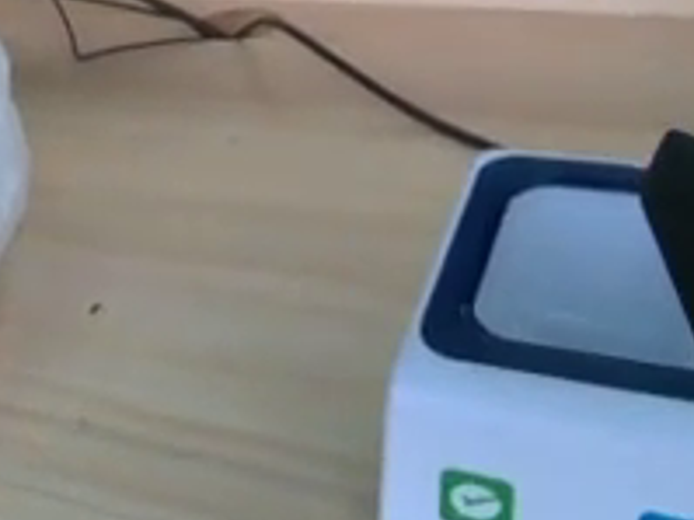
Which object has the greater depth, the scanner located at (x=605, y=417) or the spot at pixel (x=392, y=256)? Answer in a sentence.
Comparing how far the scanner located at (x=605, y=417) and the spot at pixel (x=392, y=256) are from the camera, the farther is the spot at pixel (x=392, y=256).
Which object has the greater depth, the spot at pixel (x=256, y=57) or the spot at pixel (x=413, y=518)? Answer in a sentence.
Comparing how far the spot at pixel (x=256, y=57) and the spot at pixel (x=413, y=518) are from the camera, the farther is the spot at pixel (x=256, y=57).
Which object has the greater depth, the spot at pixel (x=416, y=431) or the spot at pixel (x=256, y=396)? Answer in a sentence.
Comparing how far the spot at pixel (x=416, y=431) and the spot at pixel (x=256, y=396) are from the camera, the farther is the spot at pixel (x=256, y=396).
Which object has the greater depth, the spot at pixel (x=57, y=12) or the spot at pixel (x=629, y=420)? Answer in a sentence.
Comparing how far the spot at pixel (x=57, y=12) and the spot at pixel (x=629, y=420) are from the camera, the farther is the spot at pixel (x=57, y=12).
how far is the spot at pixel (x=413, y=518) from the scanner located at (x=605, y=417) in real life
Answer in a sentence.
The straight-line distance between the scanner located at (x=605, y=417) and the spot at pixel (x=413, y=518) is 0.062 metres.
